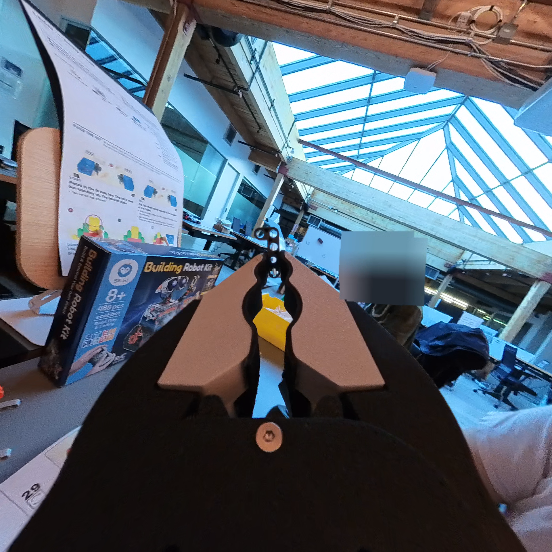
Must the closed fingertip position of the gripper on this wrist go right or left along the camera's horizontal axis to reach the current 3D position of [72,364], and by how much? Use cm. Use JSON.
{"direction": "left", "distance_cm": 30.1}

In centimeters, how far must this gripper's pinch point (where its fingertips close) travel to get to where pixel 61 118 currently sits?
41.9

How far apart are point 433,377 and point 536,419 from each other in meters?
1.125

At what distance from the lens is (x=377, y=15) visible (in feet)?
6.660

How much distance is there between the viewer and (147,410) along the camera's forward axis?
59 mm

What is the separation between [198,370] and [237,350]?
0.042 ft

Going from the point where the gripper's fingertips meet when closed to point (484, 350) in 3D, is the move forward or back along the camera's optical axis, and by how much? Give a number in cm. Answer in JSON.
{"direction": "forward", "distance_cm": 96.0}

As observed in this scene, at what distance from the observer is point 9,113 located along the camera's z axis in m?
3.026

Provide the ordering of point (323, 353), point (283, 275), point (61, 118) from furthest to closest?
point (61, 118)
point (283, 275)
point (323, 353)

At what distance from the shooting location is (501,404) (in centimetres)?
422.4

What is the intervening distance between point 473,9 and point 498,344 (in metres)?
4.921

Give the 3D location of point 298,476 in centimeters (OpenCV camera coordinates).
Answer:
(0.4, 3.8, 4.5)

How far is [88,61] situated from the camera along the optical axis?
433 mm

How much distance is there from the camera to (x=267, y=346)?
767 mm

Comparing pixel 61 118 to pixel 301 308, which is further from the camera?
pixel 61 118

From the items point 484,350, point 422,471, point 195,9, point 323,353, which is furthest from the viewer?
point 195,9

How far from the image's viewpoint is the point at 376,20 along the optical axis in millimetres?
1993

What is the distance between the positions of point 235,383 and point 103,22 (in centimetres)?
492.0

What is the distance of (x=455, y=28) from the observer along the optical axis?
188.6 cm

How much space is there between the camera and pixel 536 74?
1783 millimetres

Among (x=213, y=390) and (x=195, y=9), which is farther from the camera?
(x=195, y=9)

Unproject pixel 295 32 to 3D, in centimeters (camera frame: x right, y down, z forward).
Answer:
(18.6, -237.2, 225.8)

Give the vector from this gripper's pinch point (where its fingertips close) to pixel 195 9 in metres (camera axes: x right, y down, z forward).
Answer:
(-0.891, -2.916, 2.398)

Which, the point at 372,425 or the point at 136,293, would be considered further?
the point at 136,293

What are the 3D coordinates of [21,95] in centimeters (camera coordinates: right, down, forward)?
(-336.1, -237.5, 305.4)

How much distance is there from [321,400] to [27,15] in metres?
0.621

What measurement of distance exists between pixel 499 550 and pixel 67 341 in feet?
1.470
